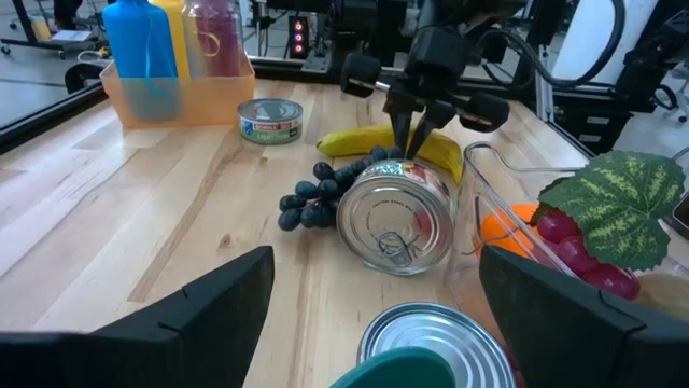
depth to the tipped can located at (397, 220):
0.25 m
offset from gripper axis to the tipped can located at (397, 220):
0.03 m right and 0.04 m down
